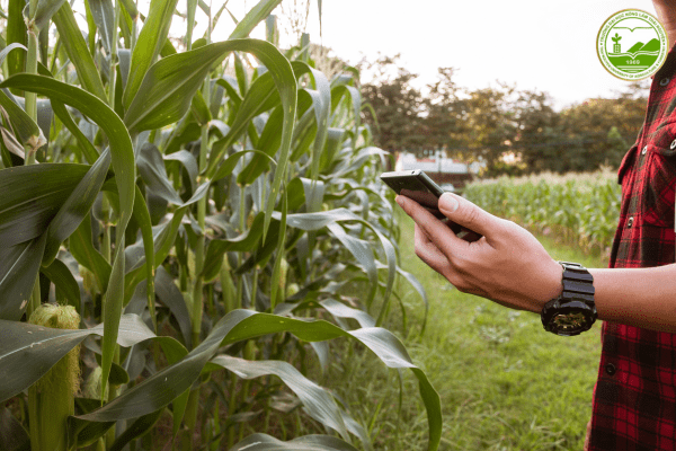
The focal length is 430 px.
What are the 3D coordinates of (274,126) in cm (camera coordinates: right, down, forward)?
(-13, -20, 87)

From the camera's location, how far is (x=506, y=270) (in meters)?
0.54

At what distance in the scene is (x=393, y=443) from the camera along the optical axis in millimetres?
1415

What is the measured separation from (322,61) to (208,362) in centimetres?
162

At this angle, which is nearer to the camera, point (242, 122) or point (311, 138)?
point (242, 122)

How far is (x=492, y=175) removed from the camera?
2445cm

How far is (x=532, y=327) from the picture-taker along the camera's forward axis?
114 inches

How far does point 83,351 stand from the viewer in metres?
0.89

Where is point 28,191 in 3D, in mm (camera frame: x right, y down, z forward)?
(-310, -34, 434)

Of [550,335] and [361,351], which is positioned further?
[550,335]

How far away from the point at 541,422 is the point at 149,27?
1.83 meters

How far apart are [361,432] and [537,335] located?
2.31 meters

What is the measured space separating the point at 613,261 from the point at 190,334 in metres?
0.88

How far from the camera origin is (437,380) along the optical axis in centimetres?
185

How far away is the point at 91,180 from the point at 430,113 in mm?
24265

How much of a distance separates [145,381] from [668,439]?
81 cm

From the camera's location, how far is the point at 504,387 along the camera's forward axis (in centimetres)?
202

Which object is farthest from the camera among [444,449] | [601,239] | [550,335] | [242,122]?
[601,239]

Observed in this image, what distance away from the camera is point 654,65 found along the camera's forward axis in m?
0.76

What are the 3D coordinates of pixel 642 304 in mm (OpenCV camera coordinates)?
(365, 95, 520)

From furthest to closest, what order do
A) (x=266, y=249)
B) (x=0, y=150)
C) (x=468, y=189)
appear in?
(x=468, y=189), (x=266, y=249), (x=0, y=150)

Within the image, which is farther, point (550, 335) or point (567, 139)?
point (567, 139)

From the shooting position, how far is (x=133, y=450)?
32.4 inches
